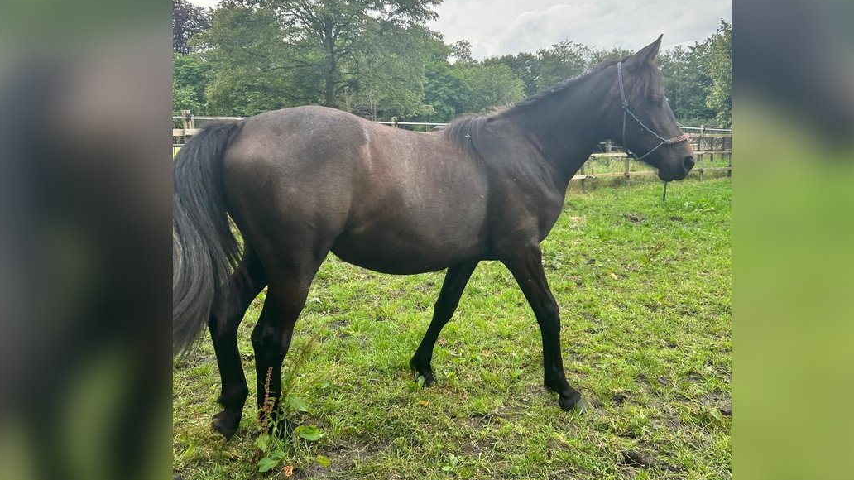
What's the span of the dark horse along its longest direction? 2.15m
